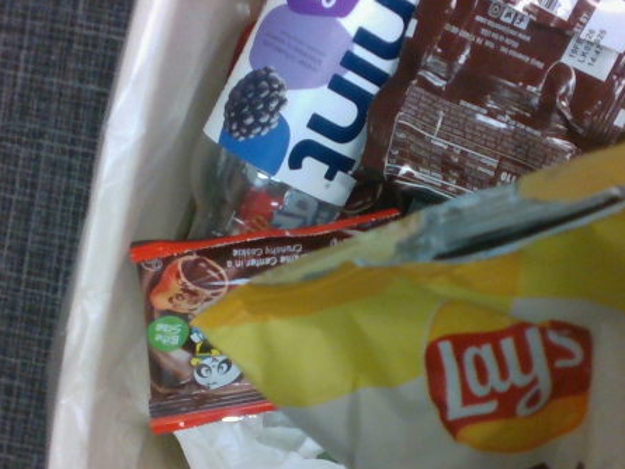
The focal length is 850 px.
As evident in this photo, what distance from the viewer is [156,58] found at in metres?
0.286

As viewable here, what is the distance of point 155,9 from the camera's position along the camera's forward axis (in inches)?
11.05

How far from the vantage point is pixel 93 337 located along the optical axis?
300 mm

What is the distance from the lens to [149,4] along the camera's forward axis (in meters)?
0.281

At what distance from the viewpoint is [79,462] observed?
0.309 meters

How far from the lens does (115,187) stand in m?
0.292

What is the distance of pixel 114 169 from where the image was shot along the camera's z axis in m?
0.291

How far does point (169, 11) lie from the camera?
282 millimetres
